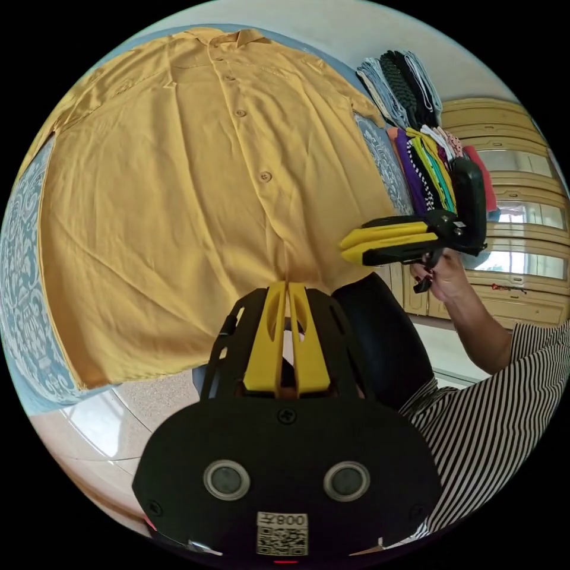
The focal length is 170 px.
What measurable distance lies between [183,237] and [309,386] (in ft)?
0.569

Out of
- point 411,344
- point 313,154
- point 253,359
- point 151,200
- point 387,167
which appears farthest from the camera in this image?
point 387,167

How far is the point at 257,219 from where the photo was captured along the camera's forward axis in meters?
0.190

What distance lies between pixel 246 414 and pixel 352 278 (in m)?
0.286

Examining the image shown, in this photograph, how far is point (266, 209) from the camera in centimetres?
19.5

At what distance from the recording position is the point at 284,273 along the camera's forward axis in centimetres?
20.9

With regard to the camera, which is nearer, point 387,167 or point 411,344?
point 411,344

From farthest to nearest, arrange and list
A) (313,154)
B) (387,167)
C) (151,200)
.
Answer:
(387,167) > (313,154) > (151,200)

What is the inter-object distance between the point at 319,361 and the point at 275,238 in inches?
6.54

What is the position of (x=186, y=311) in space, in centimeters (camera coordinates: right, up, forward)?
(-10.1, -2.2, 15.2)

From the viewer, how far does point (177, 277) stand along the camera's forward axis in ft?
0.483

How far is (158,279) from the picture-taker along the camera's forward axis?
137 mm

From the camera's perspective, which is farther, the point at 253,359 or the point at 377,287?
the point at 377,287

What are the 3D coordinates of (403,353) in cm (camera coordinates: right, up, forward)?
(24.0, -12.9, 27.6)

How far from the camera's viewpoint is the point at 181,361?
5.71 inches

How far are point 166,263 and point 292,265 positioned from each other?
149mm

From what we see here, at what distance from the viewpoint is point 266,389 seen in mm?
60

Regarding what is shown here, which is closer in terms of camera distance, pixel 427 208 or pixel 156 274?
pixel 156 274

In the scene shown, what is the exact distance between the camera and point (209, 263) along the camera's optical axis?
165 mm

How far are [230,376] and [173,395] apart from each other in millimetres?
923

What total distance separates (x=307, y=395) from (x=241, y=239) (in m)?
0.169

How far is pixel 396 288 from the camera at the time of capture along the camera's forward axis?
5.245 feet

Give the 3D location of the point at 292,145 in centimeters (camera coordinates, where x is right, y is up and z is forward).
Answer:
(1.0, 22.7, 20.4)
